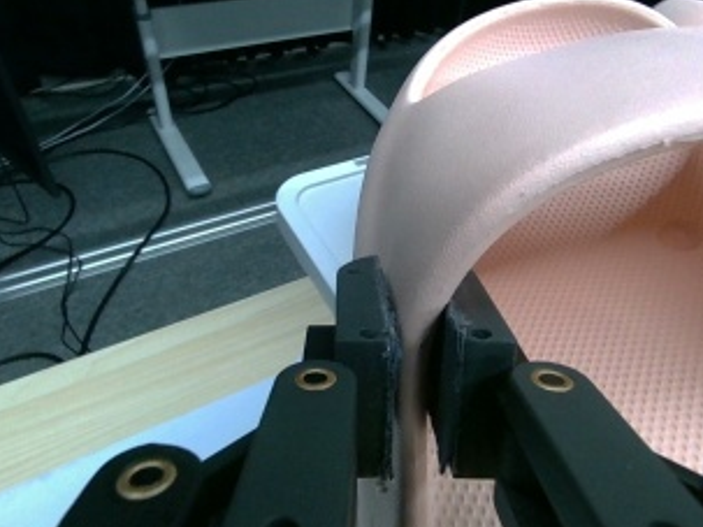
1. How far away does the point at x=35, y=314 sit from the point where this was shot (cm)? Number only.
119.2
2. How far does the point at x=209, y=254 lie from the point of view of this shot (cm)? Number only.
136.0
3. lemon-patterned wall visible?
No.
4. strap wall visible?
Yes.
